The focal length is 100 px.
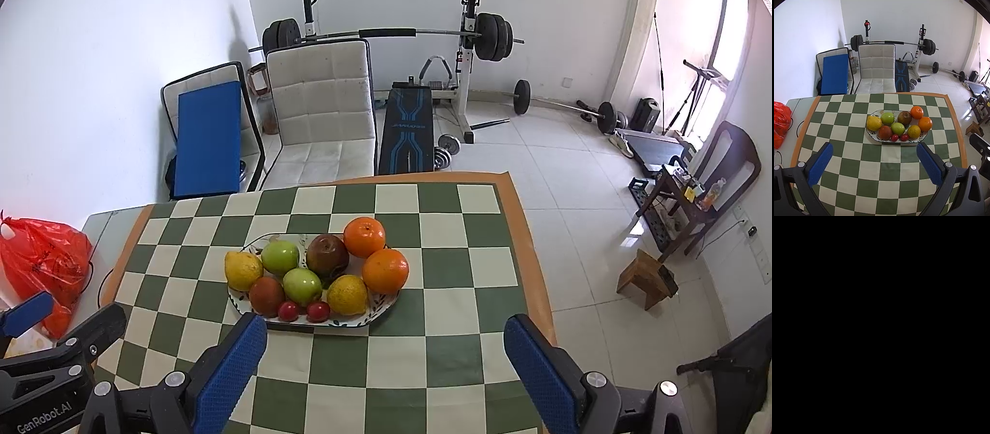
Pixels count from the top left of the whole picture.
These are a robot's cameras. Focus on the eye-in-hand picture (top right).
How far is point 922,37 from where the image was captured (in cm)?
142.6

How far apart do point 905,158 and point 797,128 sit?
0.59 m

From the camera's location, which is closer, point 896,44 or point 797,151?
point 797,151

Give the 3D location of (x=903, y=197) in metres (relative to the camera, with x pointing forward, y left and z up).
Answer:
(0.263, -0.091, -0.331)

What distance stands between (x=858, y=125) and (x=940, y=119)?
0.42 metres

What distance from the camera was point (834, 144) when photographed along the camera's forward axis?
1.291 feet

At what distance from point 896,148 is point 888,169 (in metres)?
0.10

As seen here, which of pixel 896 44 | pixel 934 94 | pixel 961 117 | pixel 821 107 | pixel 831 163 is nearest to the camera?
pixel 831 163

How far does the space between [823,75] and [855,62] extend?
1144 millimetres

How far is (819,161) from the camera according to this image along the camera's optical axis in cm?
7.1

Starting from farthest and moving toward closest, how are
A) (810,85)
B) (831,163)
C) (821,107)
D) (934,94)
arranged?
(810,85), (934,94), (821,107), (831,163)

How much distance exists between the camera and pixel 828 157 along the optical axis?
3.54 inches

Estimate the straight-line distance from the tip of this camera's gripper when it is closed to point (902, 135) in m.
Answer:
0.29

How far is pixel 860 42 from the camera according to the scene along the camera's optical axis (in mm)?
1431

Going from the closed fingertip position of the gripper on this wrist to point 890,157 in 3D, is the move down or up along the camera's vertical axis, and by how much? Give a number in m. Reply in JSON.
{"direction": "down", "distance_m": 0.156}

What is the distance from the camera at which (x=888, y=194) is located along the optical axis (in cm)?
27.4

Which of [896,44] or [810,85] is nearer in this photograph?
[810,85]

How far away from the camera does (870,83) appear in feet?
3.70

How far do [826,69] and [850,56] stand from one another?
1.07 metres

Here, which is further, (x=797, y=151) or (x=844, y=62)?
(x=844, y=62)

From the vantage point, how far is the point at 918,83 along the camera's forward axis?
184.7cm

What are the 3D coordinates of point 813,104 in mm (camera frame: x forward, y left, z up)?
(539, 432, 30)

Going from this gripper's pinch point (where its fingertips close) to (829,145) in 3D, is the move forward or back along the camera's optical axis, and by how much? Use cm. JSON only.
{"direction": "back", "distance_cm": 3.4}

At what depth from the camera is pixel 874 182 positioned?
30.4 cm

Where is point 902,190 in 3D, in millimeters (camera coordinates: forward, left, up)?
(283, -85, -305)

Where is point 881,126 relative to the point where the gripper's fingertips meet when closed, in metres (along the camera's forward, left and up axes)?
(0.280, -0.008, -0.033)

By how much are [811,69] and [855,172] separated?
3.600 feet
